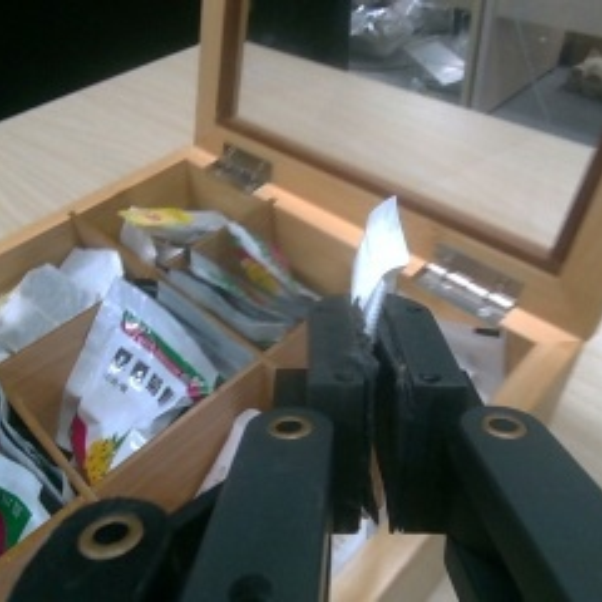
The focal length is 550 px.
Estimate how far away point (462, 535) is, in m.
0.075
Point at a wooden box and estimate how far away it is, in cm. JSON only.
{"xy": [359, 144], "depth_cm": 24.8}
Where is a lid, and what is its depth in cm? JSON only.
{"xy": [530, 199], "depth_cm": 20.2}
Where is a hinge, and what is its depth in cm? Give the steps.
Pixel: (455, 277)
Edge pixels: (435, 263), (511, 307)
Apparent size = √((511 - 435)² + (307 - 263)²) = 88 px
True size ≈ 3.4 cm
Distance = focal length · true size / apparent size = 550 · 3.4 / 88 = 21.2 cm
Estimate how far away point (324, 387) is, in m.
0.078
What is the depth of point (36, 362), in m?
0.206
